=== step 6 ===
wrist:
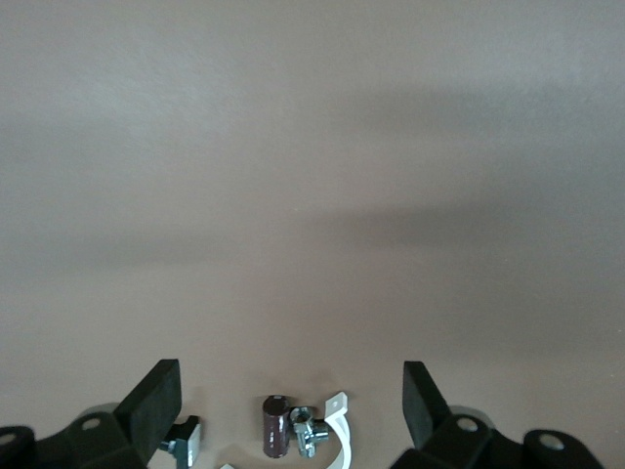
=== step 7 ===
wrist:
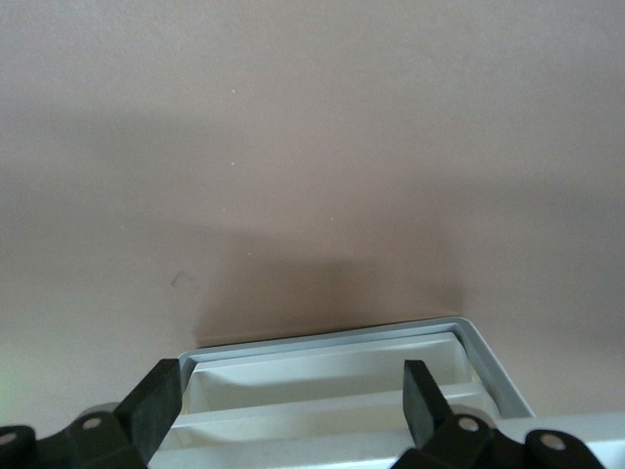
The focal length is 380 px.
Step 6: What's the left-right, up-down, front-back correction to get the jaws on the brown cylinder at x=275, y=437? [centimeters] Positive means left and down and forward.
+3.2, +16.7, +21.9

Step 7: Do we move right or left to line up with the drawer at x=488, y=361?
right

